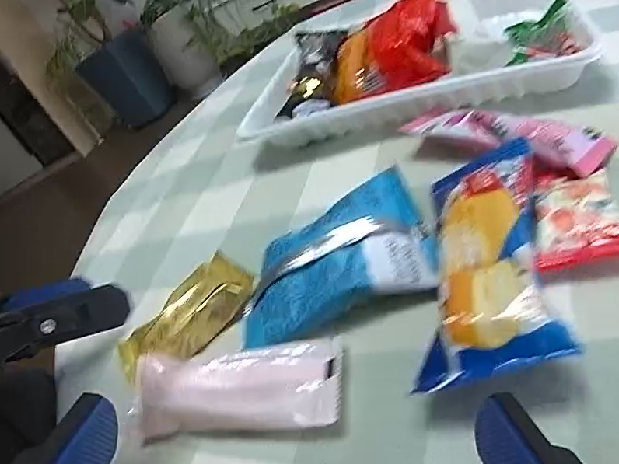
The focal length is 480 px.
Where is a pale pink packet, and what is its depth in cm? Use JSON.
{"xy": [285, 387], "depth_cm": 19.6}
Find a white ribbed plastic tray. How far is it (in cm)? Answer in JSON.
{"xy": [484, 8], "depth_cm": 37.2}
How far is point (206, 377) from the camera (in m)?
0.209
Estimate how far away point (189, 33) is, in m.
2.134
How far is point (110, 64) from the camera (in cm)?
226.3
